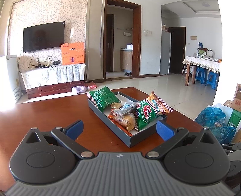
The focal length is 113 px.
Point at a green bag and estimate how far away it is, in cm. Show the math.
Position in the image: (104, 96)
Edges: (92, 103), (113, 92)
Span in pixels = √((113 - 92)² + (103 - 92)²) = 24 px
Real span ≈ 10.8 cm
Distance = focal length × real span / span in pixels = 113 × 10.8 / 24 = 50.9 cm
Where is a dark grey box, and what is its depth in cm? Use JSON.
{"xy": [114, 128], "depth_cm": 35.1}
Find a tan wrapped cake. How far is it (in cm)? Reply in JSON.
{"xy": [126, 121], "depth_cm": 35.3}
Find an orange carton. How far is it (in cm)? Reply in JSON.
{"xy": [72, 53], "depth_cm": 178.8}
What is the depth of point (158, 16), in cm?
280.7
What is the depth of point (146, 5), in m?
2.509
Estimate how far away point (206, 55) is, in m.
3.030
